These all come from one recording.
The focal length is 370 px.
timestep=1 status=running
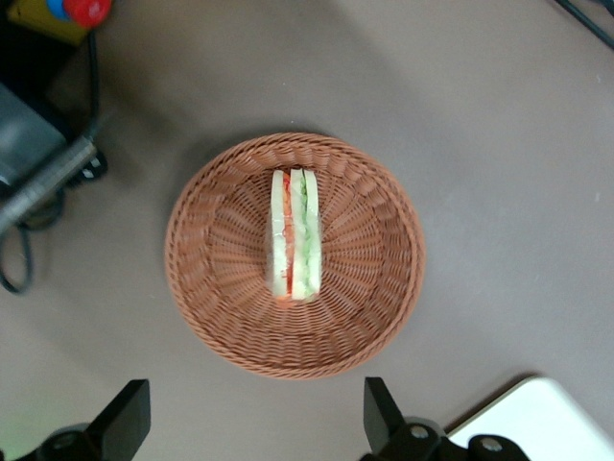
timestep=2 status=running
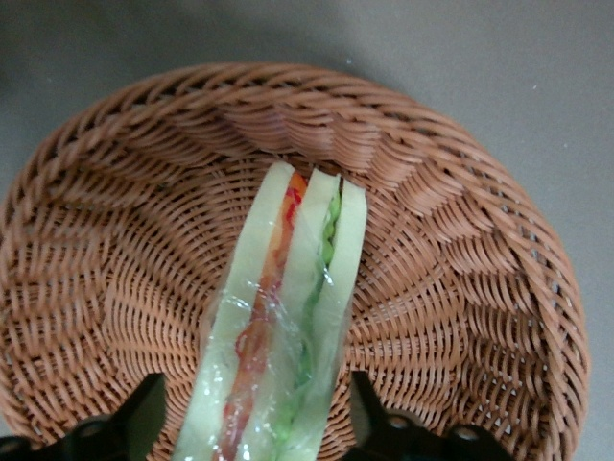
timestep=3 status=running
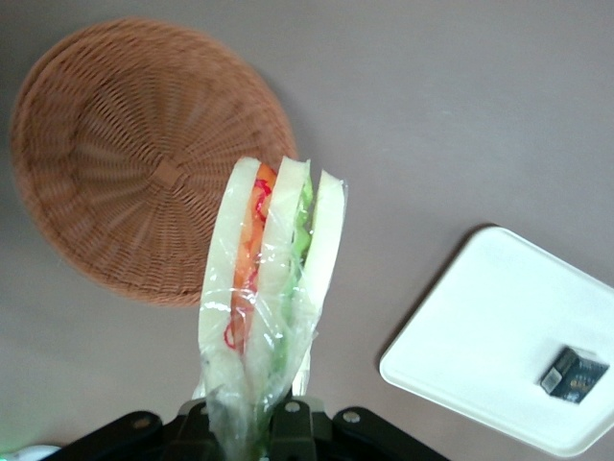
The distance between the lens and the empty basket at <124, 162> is 41.6 centimeters.
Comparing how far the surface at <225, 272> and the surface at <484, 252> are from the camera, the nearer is the surface at <225, 272>.
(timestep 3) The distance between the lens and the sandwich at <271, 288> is 12.1 centimeters.
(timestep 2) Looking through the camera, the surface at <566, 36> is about 17.5 centimeters away.
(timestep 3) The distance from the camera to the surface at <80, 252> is 41.9 centimeters.
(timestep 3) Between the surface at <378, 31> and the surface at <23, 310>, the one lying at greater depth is the surface at <23, 310>.
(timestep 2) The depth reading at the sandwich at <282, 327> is 13.7 centimeters.
